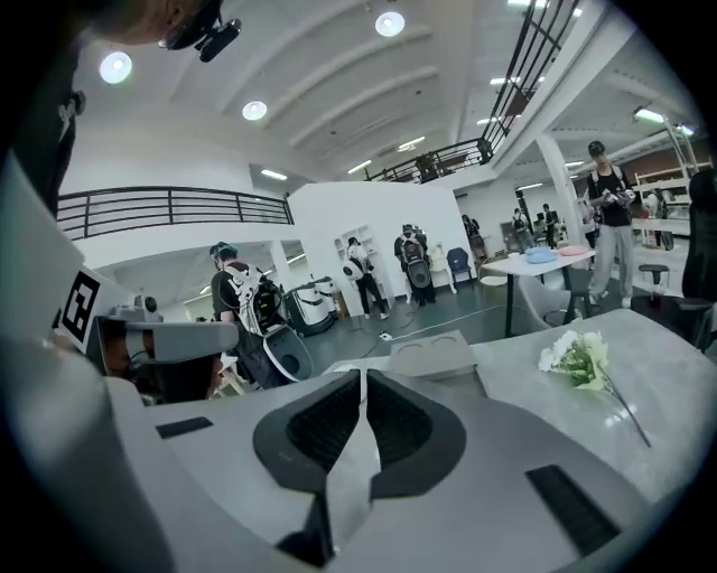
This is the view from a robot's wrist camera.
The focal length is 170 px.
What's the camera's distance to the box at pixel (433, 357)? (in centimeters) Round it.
45

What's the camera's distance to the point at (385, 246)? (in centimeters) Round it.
371

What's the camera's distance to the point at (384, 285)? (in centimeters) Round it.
392

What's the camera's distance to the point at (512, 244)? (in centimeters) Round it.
448

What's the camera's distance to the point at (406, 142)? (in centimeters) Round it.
595

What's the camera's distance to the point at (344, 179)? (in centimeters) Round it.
746

